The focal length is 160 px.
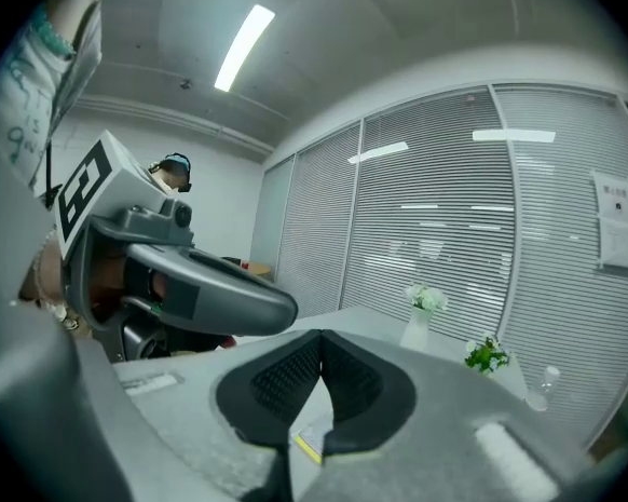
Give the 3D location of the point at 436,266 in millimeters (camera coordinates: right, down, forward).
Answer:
(727, 94, 823)

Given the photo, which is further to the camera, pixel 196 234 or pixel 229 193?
pixel 229 193

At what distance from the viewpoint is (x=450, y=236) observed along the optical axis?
2.525 ft

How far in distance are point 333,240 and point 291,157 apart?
1.602 metres

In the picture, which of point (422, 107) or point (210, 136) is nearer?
point (422, 107)

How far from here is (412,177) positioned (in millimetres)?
955

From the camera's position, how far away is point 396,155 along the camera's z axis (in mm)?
1047

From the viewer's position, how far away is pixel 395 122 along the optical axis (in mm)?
1051

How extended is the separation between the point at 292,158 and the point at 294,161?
14.8 centimetres

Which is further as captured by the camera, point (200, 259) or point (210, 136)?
point (210, 136)

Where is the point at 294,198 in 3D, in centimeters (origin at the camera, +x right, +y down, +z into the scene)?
(-26.2, -68.3, 204.5)

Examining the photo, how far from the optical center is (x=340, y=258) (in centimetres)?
138.6

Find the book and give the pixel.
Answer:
[308,442]

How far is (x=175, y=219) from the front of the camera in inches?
4.23

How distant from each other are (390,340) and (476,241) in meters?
0.716

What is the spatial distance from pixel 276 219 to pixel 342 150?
1317 millimetres

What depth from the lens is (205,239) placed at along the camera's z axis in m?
2.565

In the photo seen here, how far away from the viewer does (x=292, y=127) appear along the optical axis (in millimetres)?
2336
